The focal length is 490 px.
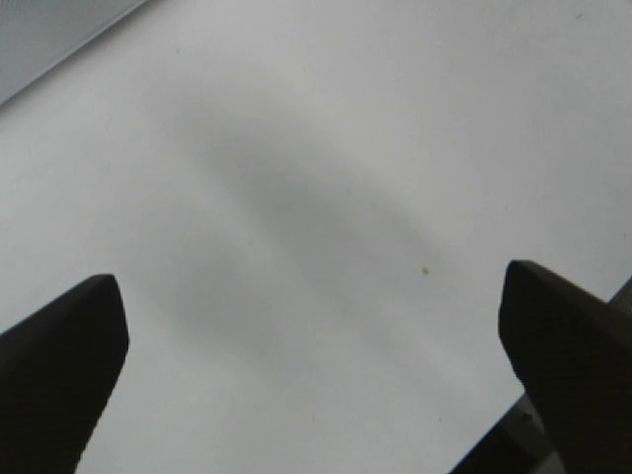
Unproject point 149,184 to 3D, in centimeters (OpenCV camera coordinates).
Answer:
(-9.4, -1.8, 28.0)

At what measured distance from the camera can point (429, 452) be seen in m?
0.27

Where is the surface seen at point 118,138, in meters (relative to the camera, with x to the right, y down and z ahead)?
(-0.113, -0.044, 0.284)

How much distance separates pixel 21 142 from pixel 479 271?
0.896ft

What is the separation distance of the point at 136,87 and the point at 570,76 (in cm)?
27.0

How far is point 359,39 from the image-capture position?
1.008 ft

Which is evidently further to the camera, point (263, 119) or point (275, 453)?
point (263, 119)

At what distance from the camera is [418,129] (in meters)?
0.30

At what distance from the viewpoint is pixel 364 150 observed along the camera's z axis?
0.29 meters

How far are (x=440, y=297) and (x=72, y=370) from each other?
0.22 metres

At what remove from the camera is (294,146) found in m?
0.29

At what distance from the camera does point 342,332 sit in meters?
0.27

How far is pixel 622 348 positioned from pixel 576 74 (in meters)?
0.28

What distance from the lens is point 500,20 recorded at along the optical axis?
31.8cm

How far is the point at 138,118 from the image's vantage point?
28.7cm

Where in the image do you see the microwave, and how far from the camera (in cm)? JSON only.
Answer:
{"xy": [44, 35], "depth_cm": 29.1}

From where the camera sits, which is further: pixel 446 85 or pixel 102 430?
pixel 446 85
